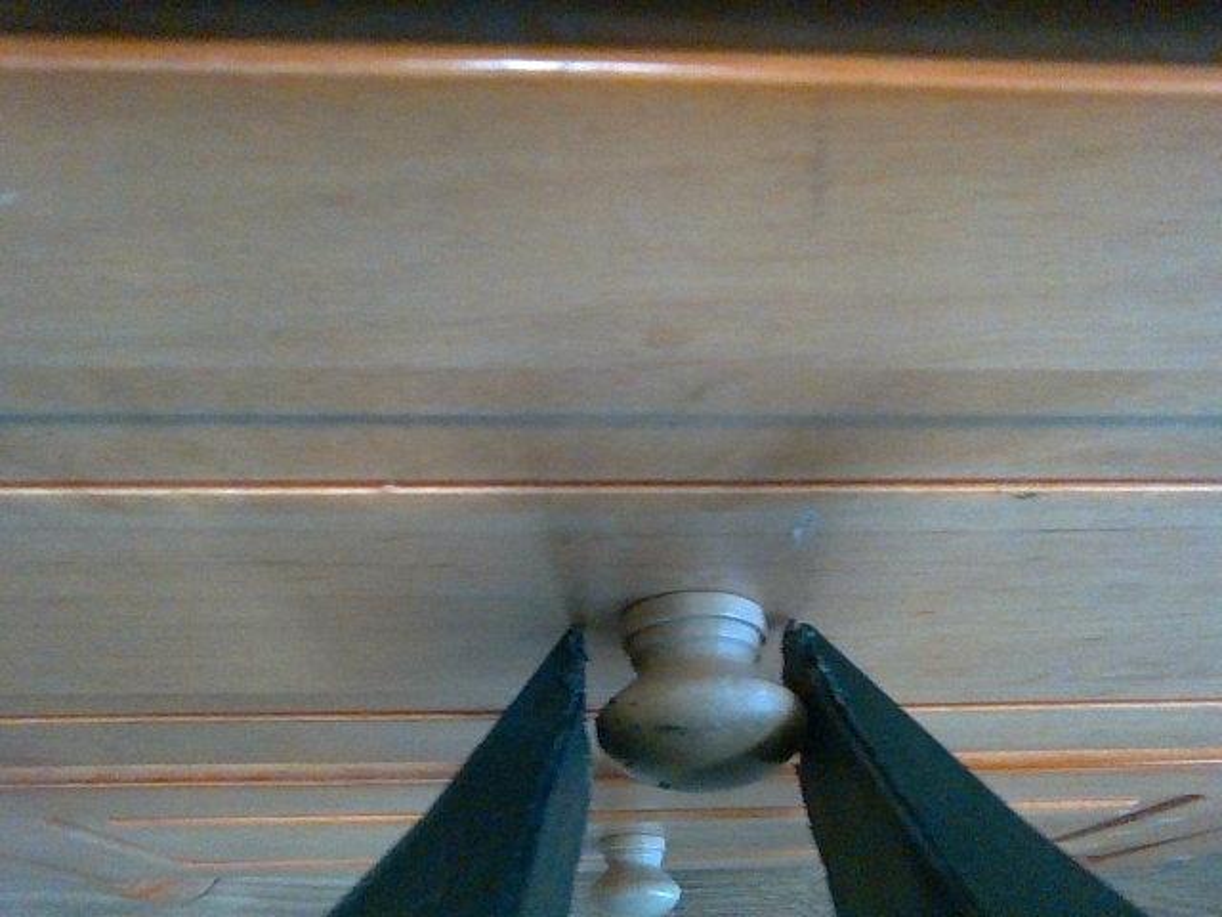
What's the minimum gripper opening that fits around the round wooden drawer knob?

1.9 cm.

